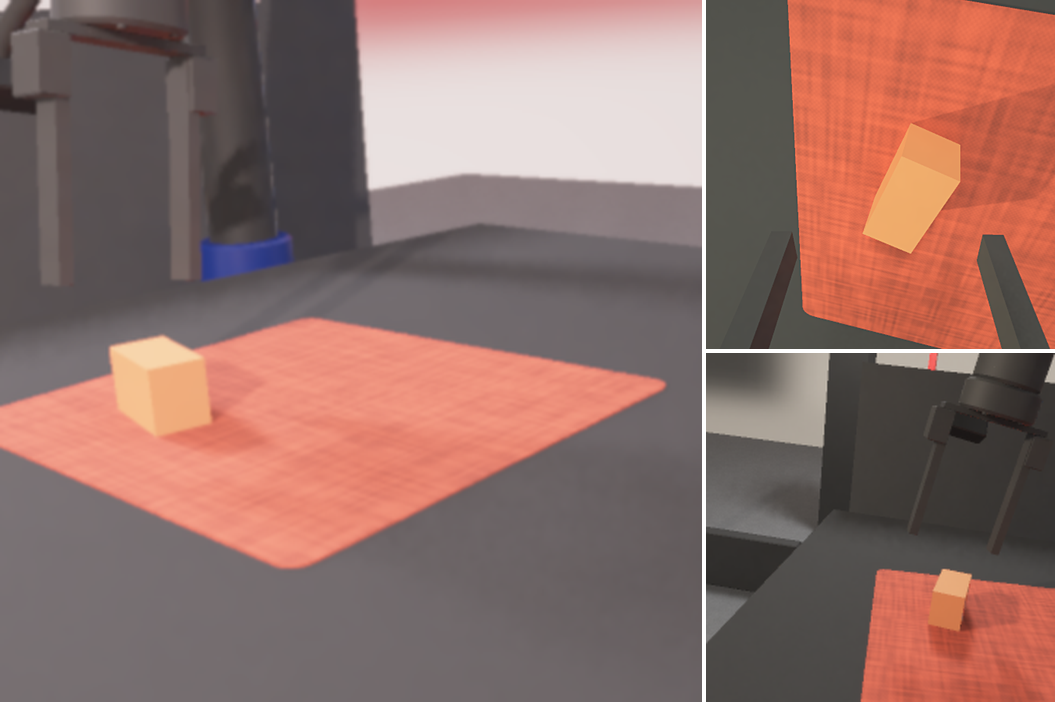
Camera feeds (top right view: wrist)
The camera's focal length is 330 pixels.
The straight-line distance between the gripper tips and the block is 4 cm.
